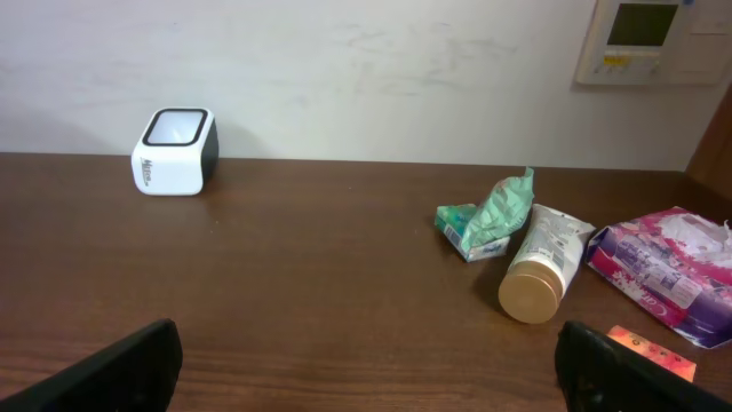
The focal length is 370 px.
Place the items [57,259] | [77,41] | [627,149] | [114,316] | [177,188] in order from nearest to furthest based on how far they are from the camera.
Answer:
[114,316] < [57,259] < [177,188] < [77,41] < [627,149]

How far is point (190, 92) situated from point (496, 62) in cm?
47.4

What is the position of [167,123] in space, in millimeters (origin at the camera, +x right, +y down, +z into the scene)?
(-278, -116, 525)

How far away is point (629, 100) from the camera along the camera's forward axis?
1.907 feet

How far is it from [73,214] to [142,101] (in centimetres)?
21.6

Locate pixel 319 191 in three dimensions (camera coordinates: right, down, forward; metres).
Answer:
(-0.062, -0.019, 0.533)

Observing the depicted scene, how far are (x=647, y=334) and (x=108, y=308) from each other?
47.7 cm

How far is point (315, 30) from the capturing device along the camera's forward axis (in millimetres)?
537

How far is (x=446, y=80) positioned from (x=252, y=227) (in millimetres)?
362

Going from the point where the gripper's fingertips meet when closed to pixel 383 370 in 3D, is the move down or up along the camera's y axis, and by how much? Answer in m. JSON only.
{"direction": "down", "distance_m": 0.092}

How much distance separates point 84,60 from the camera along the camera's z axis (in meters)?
0.553

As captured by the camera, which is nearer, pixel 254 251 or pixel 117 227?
pixel 254 251

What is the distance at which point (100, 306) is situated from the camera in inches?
12.93

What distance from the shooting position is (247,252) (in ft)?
1.331

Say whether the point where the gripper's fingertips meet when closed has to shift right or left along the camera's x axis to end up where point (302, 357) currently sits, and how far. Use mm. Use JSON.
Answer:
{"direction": "left", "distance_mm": 47}

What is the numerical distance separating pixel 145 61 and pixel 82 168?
19.5 centimetres

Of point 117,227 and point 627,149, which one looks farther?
point 627,149

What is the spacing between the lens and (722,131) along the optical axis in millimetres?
584

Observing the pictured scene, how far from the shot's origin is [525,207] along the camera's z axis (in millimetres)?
358

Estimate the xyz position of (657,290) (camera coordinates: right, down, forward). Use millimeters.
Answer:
(264, 77, 329)

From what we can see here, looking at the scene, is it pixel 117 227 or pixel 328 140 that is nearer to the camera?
pixel 117 227

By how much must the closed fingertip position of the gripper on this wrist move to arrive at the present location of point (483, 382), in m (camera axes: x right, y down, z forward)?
(0.090, 0.099, 0.182)

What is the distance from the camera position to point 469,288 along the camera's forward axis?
1.200 ft

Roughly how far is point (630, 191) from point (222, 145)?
2.157ft

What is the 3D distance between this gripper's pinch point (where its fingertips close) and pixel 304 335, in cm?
23.2

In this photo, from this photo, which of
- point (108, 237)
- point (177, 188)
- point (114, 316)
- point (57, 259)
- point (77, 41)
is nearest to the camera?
point (114, 316)

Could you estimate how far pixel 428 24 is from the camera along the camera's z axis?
1.745ft
